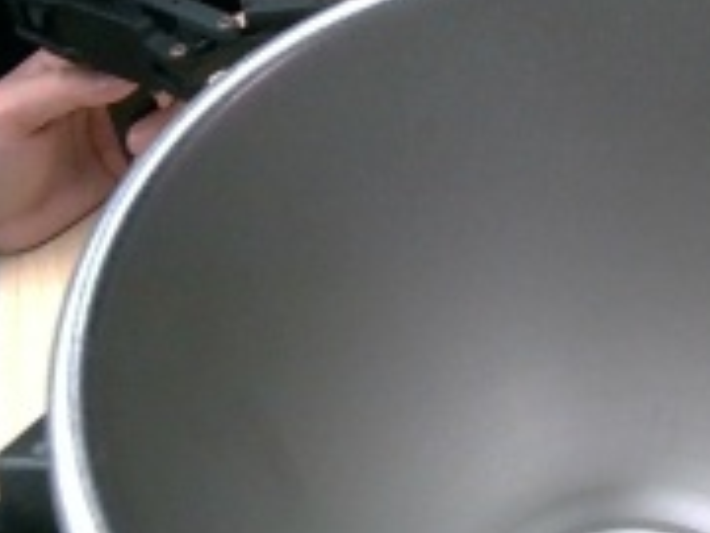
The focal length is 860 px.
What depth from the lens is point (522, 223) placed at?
10.2 centimetres

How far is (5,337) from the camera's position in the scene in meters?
0.410

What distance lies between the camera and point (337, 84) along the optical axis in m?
0.086

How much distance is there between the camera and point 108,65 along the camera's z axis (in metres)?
0.343

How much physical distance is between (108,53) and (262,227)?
0.903ft

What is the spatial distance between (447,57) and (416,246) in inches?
0.86

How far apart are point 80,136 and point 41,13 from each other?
0.301ft

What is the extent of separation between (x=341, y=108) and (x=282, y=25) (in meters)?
0.258

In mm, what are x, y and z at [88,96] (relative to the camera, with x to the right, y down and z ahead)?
(-105, -69, 376)

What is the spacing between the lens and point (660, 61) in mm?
88

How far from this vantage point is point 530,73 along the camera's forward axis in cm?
9.1

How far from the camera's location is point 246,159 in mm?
82

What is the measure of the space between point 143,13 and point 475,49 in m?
0.267

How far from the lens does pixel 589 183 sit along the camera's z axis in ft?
0.324

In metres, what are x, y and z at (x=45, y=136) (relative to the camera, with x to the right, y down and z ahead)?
(-0.127, -0.055, 0.395)

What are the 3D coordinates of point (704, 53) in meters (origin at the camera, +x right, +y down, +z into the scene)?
(0.037, -0.023, 0.085)

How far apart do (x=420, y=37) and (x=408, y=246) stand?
2.4cm

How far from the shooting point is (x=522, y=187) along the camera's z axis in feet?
0.325
